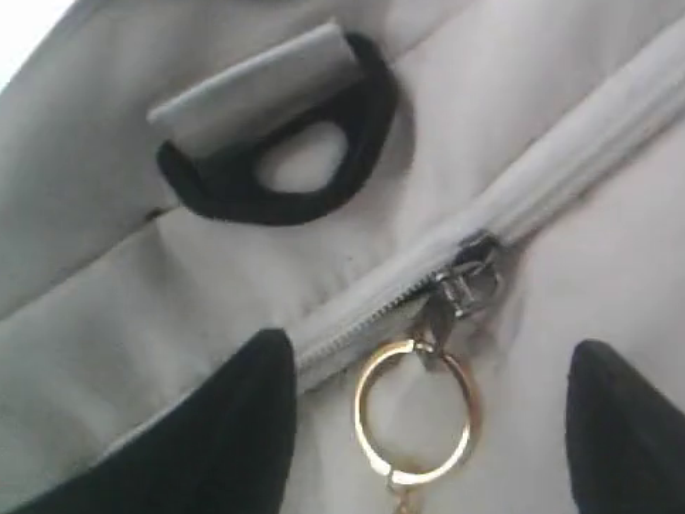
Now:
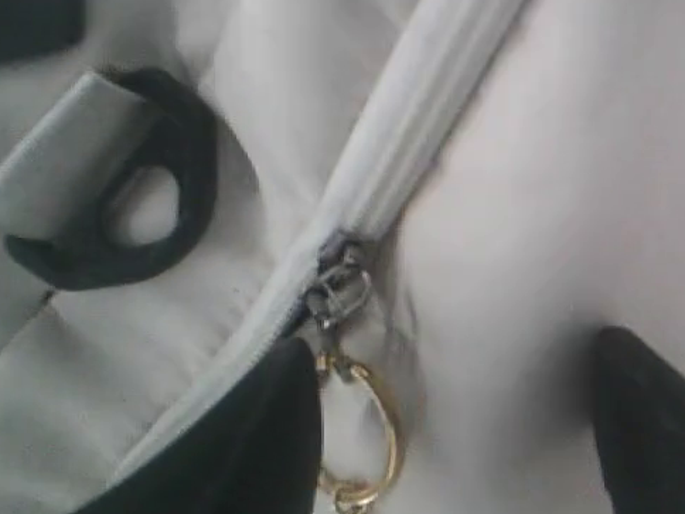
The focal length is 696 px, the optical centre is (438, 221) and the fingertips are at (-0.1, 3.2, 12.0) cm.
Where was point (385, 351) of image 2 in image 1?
[475, 348]
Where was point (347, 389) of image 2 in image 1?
[428, 375]
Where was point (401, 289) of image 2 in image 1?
[514, 297]
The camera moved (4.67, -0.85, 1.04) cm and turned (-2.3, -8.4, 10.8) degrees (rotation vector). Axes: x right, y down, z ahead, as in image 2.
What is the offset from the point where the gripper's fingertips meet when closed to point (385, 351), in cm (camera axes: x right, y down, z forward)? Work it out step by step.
Same point in image 1: (475, 348)
Lens distortion: small
Corrected for the turn = (475, 348) rotated by (2.3, 8.4, -10.8) degrees = (599, 303)
Disparity in x = 599 − 385 = 214 px
Pixels from centre = 599 − 438 = 161 px
Depth = (focal length × move right − pixels from centre × move ahead) ÷ disparity = (696 × 4.67 − 161 × 1.04) ÷ 214 = (3250.32 − 167.44) ÷ 214 = 3082.88 ÷ 214 = 14.4 cm
Right of the camera = (x − centre x) × depth ÷ focal length = (385 − 438) × 14.4 ÷ 696 = -1.1 cm
Down from the camera = (y − centre y) × depth ÷ focal length = (351 − 221) × 14.4 ÷ 696 = 2.7 cm
Offset = (right, down, depth) − fingertips = (-1.1, 2.7, 14.4) − (-0.1, 3.2, 12.0) = (-1.0, -0.5, 2.4) cm
Between the fingers? no
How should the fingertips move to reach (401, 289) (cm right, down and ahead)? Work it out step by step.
Same point in image 1: (514, 297)
Lens distortion: small
Corrected for the turn = (514, 297) rotated by (2.3, 8.4, -10.8) degrees = (629, 245)
Disparity in x = 629 − 401 = 228 px
Pixels from centre = 629 − 438 = 191 px
Depth = (focal length × move right − pixels from centre × move ahead) ÷ disparity = (696 × 4.67 − 191 × 1.04) ÷ 228 = (3250.32 − 198.64) ÷ 228 = 3051.68 ÷ 228 = 13.4 cm
Right of the camera = (x − centre x) × depth ÷ focal length = (401 − 438) × 13.4 ÷ 696 = -0.7 cm
Down from the camera = (y − centre y) × depth ÷ focal length = (289 − 221) × 13.4 ÷ 696 = 1.3 cm
Offset = (right, down, depth) − fingertips = (-0.7, 1.3, 13.4) − (-0.1, 3.2, 12.0) = (-0.6, -1.9, 1.4) cm
Between the fingers? no
